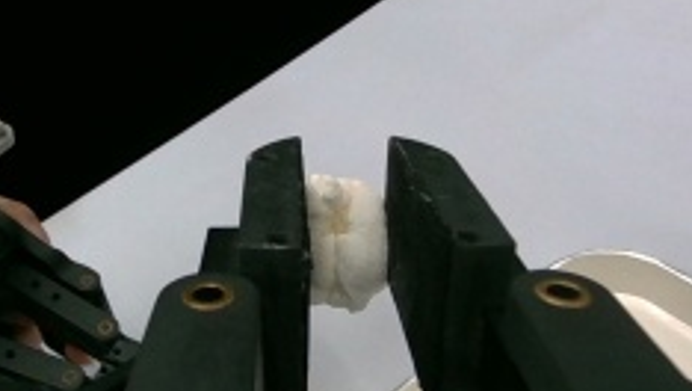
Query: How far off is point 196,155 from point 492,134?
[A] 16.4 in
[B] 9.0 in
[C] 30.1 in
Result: [B]
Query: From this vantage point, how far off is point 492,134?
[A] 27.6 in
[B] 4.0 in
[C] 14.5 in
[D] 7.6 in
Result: [C]
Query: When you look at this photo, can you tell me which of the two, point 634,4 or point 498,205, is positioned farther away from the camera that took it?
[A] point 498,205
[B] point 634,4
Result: [B]
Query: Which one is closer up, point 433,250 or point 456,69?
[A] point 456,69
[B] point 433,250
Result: [B]
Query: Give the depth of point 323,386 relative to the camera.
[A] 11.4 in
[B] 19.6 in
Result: [A]
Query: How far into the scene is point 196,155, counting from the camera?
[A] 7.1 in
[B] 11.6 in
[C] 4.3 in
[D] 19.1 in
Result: [D]
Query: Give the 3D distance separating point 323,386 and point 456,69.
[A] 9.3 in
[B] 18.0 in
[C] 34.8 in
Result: [A]
